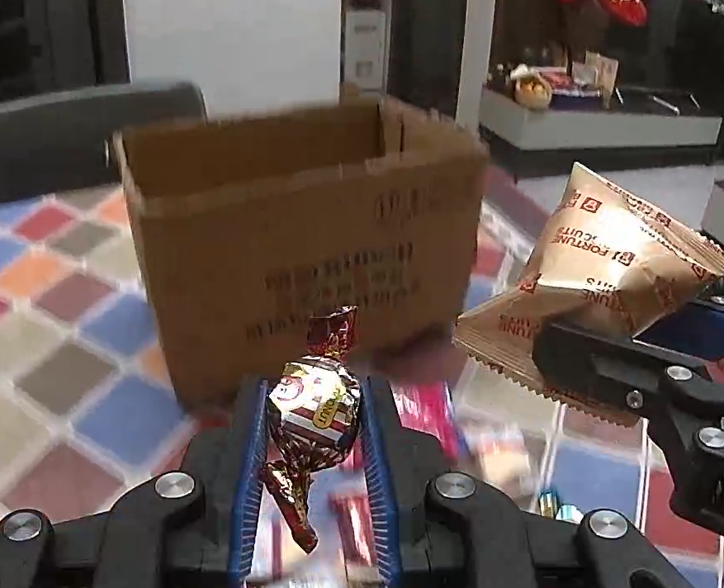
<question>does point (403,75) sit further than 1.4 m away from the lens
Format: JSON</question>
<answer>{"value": true}</answer>
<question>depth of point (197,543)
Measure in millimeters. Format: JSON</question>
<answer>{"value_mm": 68}</answer>
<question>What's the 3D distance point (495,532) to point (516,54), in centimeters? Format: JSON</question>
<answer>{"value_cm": 268}</answer>
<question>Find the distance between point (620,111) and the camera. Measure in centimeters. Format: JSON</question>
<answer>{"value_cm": 231}</answer>
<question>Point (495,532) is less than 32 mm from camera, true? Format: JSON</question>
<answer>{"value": false}</answer>
